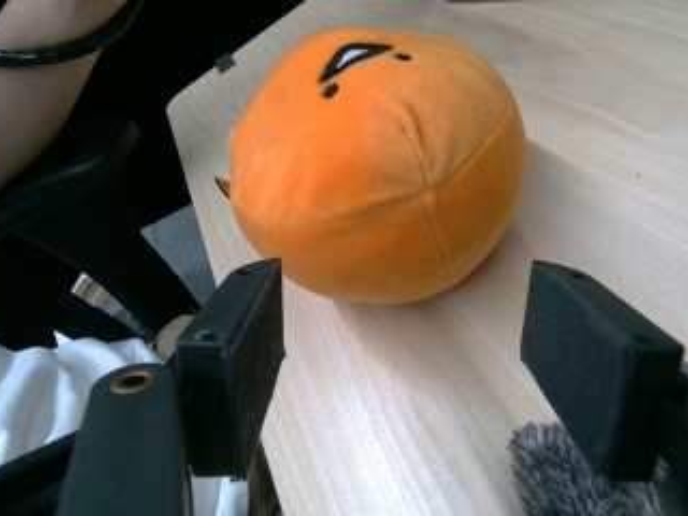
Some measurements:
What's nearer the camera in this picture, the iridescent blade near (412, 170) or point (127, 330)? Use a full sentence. I can't tell, because I don't see any iridescent blade.
